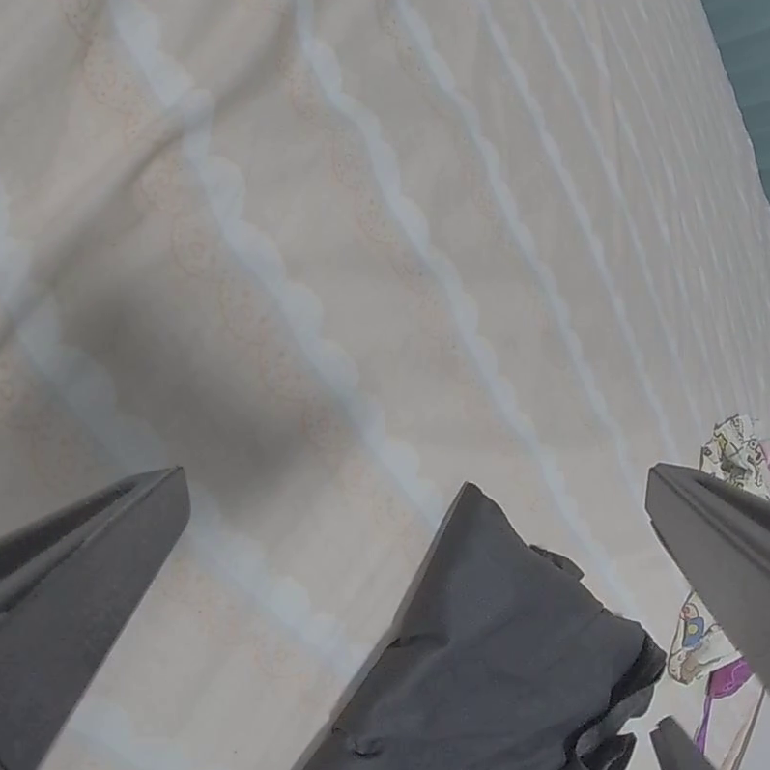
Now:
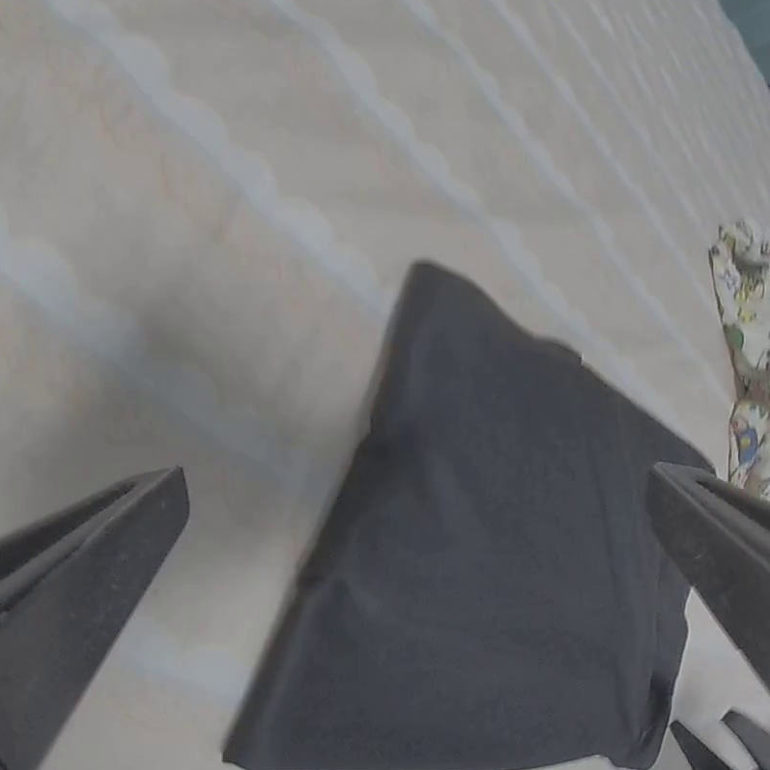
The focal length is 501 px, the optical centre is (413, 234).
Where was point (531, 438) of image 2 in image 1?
[530, 640]
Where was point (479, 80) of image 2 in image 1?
[555, 310]
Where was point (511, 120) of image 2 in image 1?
[572, 347]
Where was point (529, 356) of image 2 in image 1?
[545, 575]
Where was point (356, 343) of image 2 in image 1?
[418, 559]
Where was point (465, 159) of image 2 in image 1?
[530, 391]
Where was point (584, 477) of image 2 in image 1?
[559, 669]
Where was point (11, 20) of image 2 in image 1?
[185, 252]
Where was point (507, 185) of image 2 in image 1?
[556, 412]
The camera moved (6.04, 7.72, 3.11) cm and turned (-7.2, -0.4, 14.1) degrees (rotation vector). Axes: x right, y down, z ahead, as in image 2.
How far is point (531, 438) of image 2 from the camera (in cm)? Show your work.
Match in image 1: (530, 640)
Lens distortion: too large to triangulate
Depth ≈ 22.0 cm
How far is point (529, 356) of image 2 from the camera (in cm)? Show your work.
Match in image 1: (545, 575)
Lens distortion: too large to triangulate
Depth ≈ 23.0 cm
